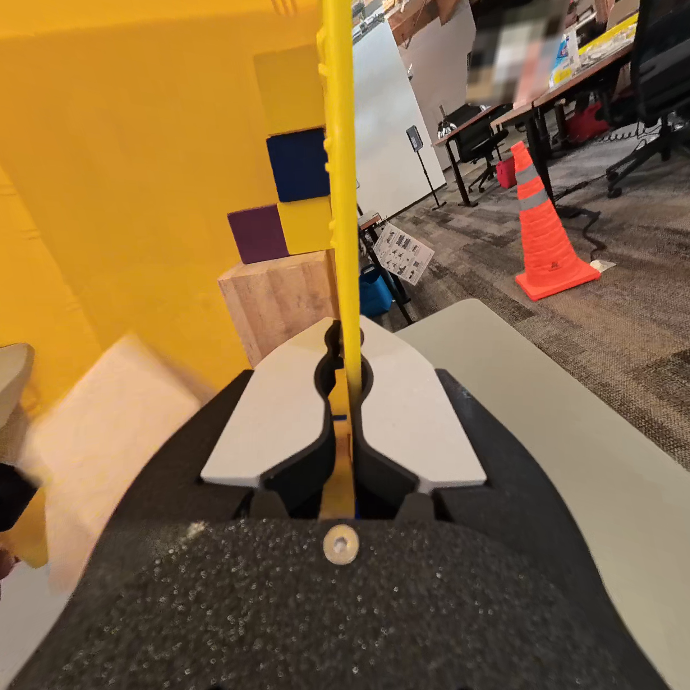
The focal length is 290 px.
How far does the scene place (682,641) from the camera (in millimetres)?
126

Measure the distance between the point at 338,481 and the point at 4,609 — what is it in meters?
0.658

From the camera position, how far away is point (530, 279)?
154.5 centimetres

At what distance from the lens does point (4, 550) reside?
0.549 ft

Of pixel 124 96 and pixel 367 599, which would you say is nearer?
pixel 367 599

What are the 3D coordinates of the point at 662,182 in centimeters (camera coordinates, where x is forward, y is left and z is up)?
(178.3, -195.8, 100.4)

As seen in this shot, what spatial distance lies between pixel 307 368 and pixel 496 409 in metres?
0.238

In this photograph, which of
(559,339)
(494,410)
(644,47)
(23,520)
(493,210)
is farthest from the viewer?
(493,210)

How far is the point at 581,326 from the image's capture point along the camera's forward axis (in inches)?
47.20

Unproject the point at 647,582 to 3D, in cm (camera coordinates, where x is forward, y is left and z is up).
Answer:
(14.4, -15.0, -11.8)

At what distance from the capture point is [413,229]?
434.5cm

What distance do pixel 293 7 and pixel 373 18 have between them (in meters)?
6.286

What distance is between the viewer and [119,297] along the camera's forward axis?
7.55 inches

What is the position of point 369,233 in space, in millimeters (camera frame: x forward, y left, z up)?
(2306, -196, 892)

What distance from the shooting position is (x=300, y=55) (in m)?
0.117

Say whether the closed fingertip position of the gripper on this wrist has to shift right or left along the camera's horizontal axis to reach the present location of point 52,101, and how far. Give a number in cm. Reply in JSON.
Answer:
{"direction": "left", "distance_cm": 14.9}

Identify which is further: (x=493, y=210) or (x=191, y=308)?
(x=493, y=210)

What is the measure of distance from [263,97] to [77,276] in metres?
0.163

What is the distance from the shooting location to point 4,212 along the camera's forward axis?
160 mm

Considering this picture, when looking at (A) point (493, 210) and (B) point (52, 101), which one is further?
(A) point (493, 210)

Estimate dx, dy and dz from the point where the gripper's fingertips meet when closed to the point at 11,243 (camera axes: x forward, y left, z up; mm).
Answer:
(20, 188, 48)

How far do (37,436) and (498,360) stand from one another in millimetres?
375

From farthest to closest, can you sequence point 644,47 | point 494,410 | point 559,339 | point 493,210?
point 493,210 → point 644,47 → point 559,339 → point 494,410

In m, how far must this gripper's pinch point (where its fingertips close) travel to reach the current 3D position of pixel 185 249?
0.115

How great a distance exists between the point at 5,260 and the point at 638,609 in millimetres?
375

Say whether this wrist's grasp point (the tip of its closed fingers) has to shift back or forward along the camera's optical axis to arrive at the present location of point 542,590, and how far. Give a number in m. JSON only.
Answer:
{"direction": "back", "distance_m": 0.099}

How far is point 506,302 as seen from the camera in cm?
161.1
